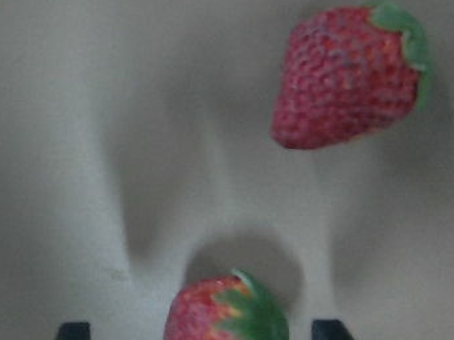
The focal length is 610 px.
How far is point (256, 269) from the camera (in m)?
0.177
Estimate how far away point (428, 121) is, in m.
0.160
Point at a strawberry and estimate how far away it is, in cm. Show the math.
Location: (355, 75)
Endpoints: (281, 85), (427, 62)
Apparent size = sqrt((427 - 281)^2 + (85 - 62)^2) = 148 px
True size ≈ 3.2 cm
Distance = focal length * true size / apparent size = 610 * 3.2 / 148 = 13.2 cm
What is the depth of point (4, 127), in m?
0.176
